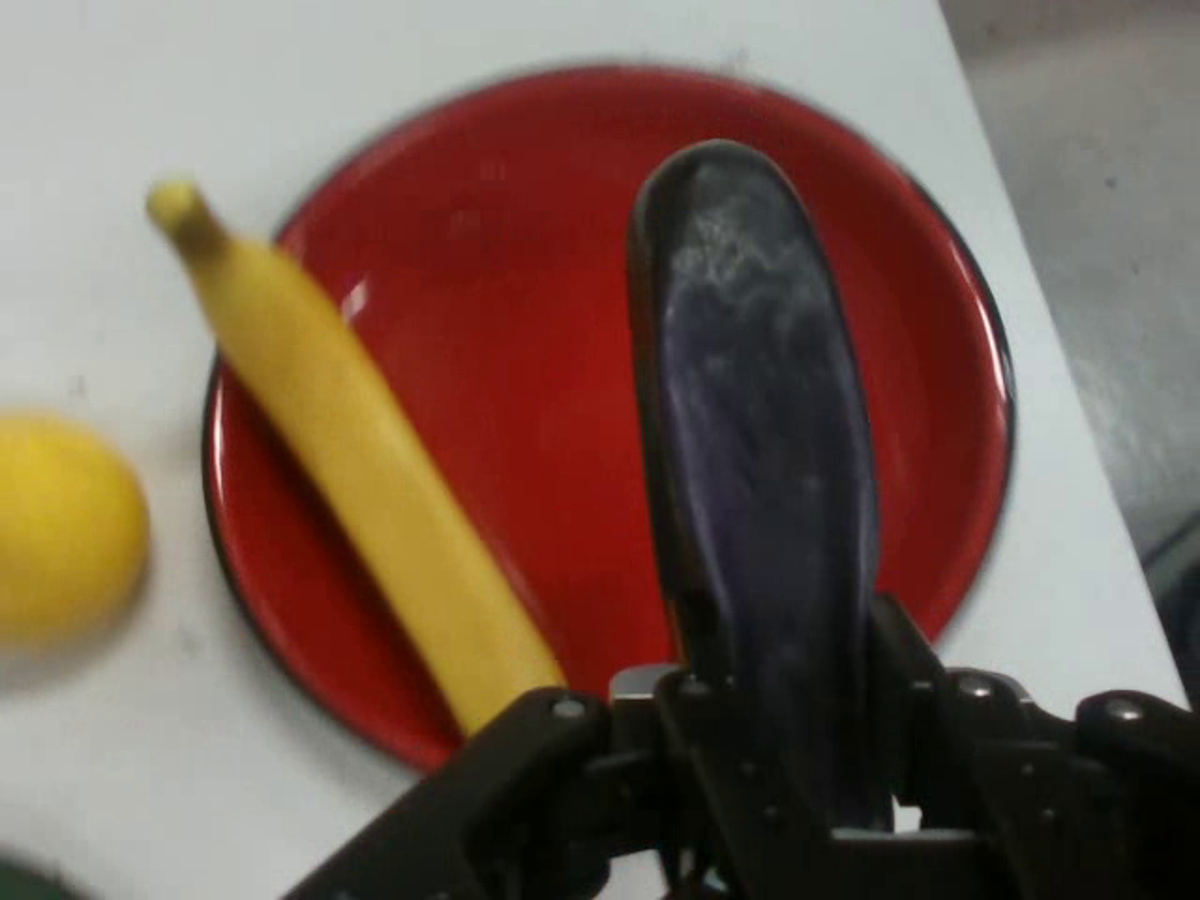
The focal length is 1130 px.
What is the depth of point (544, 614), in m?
0.36
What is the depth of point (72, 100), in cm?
43.5
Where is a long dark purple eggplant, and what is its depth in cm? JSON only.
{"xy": [756, 435], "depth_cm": 17.3}
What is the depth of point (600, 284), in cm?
39.3
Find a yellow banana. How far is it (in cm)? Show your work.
Pixel: (285, 338)
Opposite edges: (304, 469), (399, 408)
Apparent size = √((399 - 304)² + (469 - 408)²) = 113 px
Physical size ≈ 3.4 cm
Depth = focal length · physical size / apparent size = 1130 · 3.4 / 113 = 34.0 cm
